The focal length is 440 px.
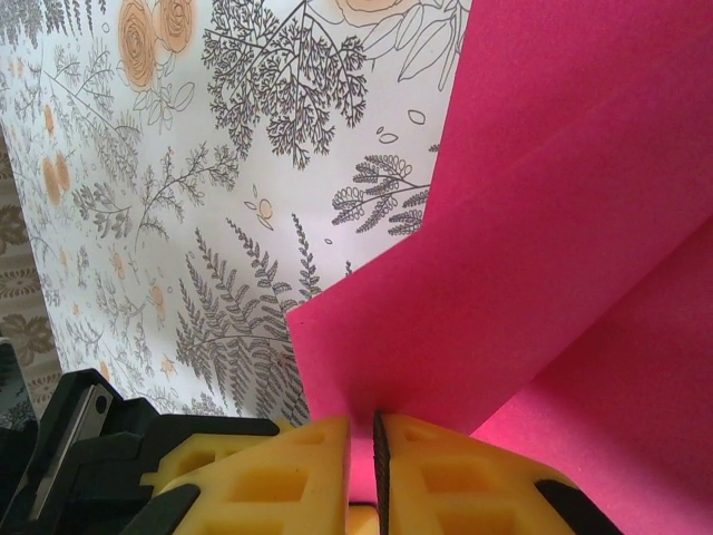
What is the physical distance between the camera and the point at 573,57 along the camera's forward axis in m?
0.082

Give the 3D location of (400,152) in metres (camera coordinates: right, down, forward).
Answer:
(0.011, -0.030, 0.113)

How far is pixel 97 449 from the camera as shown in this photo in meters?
0.126

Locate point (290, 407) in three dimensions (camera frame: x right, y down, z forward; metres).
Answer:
(-0.028, 0.057, 0.176)

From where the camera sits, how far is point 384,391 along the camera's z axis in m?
0.090

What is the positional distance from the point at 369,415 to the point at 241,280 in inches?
4.11

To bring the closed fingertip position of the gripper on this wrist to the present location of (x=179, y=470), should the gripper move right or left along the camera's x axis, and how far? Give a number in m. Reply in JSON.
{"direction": "left", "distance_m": 0.053}

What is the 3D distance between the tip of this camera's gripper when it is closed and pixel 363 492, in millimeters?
29

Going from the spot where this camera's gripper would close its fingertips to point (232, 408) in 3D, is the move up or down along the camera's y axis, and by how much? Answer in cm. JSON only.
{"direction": "down", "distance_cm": 3.4}

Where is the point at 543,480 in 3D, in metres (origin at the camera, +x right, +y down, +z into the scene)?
(0.026, 0.031, 0.062)

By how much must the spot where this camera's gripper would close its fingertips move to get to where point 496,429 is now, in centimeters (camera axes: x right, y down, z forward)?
(3.4, 0.6, 1.8)

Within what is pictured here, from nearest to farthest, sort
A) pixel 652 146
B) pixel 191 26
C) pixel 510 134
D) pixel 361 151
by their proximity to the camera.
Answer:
pixel 652 146 → pixel 510 134 → pixel 361 151 → pixel 191 26

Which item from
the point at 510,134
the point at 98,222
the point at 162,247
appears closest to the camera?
the point at 510,134

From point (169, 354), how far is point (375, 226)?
0.604 ft

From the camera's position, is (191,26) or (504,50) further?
(191,26)

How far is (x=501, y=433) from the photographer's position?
110 millimetres

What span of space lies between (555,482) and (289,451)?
0.041 m

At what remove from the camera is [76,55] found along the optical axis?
0.840 feet

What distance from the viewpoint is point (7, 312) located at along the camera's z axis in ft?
1.737

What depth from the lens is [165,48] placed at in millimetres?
184

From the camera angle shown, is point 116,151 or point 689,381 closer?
point 689,381

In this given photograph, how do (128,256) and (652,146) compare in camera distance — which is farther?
(128,256)

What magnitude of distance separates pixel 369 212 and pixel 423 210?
1.9 centimetres

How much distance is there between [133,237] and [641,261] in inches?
10.07

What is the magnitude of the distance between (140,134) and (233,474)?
0.665ft

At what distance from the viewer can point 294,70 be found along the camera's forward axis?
13.4cm

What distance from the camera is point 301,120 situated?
5.37 inches
